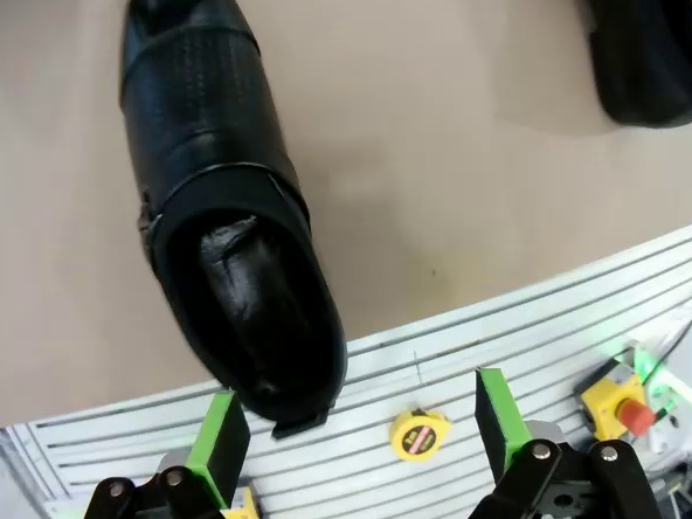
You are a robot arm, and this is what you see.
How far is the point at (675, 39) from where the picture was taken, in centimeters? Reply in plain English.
The camera sees the point at (675, 39) at a depth of 18.3 cm.
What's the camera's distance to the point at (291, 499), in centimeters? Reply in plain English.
The depth of the point at (291, 499) is 45.2 cm.
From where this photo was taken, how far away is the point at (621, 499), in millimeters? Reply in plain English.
The estimated depth of the point at (621, 499) from the camera is 69 mm.
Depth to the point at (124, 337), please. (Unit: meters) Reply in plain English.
The point at (124, 337) has a depth from the camera of 0.253 m.
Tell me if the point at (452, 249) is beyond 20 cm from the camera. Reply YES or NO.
YES.
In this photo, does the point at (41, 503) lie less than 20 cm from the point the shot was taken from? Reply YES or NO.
NO.
